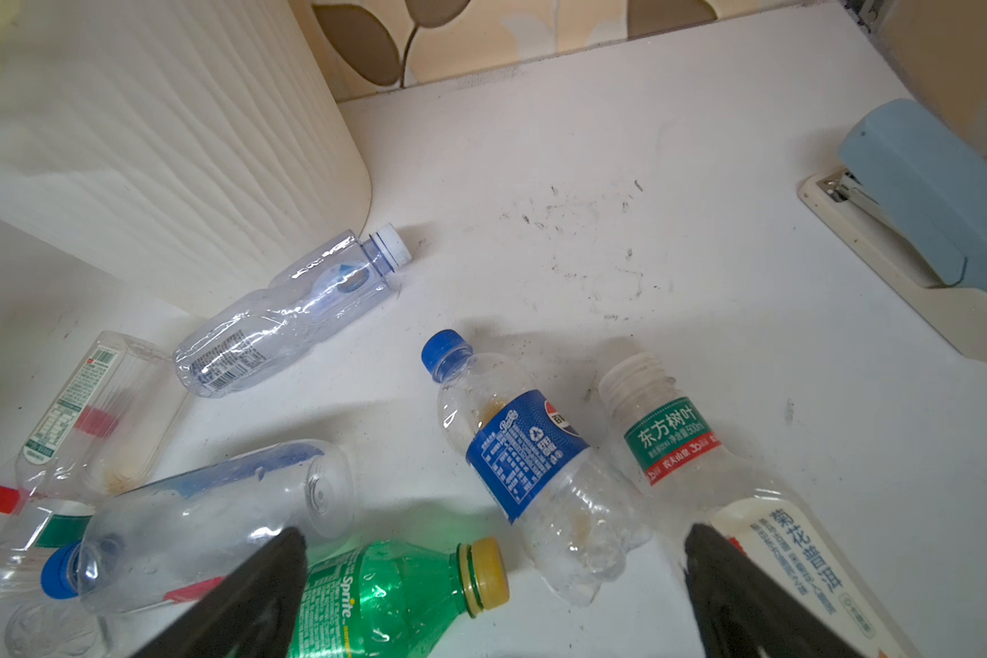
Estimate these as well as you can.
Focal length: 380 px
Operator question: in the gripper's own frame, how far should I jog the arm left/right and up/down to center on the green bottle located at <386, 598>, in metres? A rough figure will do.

0.05 m left, 0.10 m down.

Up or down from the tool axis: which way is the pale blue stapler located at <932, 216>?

Up.

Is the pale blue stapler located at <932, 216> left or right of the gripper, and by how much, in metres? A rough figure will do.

0.25 m right.

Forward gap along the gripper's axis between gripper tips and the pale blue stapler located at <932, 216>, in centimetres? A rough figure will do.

About 16 cm.

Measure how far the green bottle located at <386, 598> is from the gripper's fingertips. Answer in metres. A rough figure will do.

About 0.12 m.

